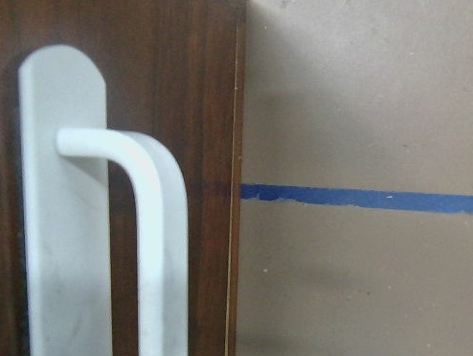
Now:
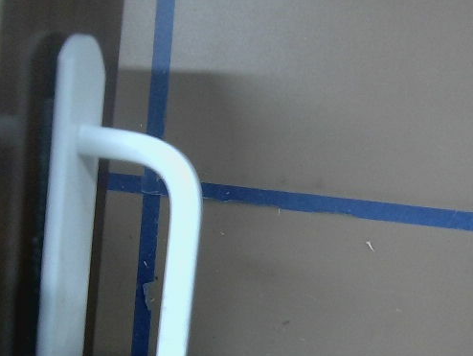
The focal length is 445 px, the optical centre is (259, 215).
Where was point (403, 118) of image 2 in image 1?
out of view
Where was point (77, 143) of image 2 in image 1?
moved
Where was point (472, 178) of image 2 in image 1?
out of view
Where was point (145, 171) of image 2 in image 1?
out of view
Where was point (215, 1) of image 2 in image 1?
out of view
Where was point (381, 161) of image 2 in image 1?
out of view
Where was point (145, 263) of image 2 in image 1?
out of view
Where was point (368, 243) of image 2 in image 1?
out of view
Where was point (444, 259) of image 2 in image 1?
out of view
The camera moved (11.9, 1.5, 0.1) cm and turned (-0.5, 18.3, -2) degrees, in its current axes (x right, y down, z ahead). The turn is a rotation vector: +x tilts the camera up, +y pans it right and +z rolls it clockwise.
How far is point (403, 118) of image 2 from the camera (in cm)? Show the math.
Match in image 1: out of view, so can't triangulate
Depth ~ 23.2 cm
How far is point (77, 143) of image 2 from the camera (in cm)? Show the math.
Match in image 1: it moved, so can't triangulate
Depth ~ 10.5 cm
